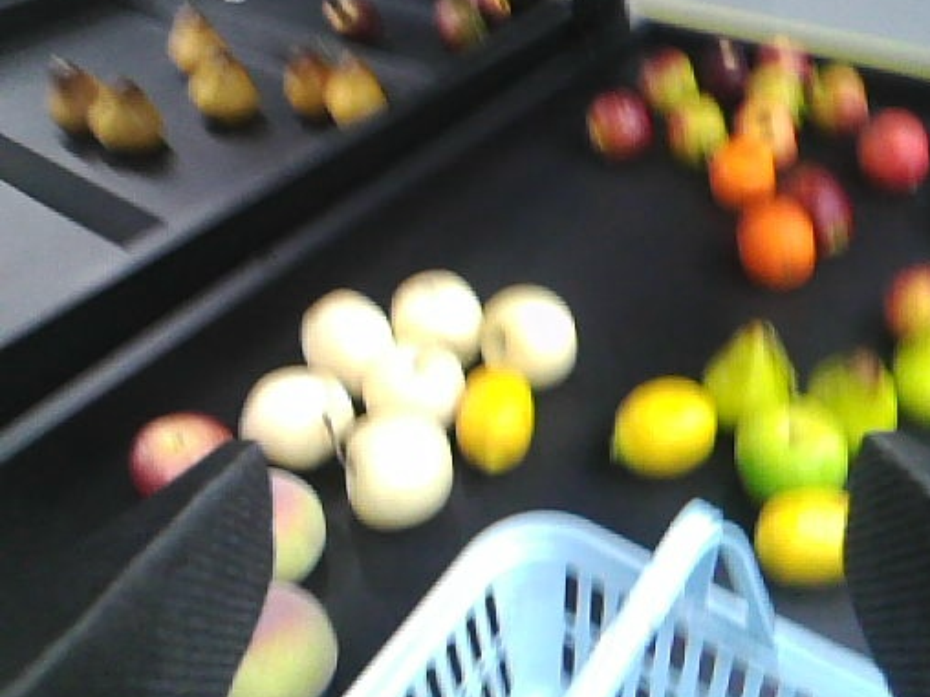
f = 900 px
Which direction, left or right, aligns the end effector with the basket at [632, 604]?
Right.
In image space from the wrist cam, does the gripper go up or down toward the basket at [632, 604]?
Down.
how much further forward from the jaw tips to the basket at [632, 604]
17.8 cm.
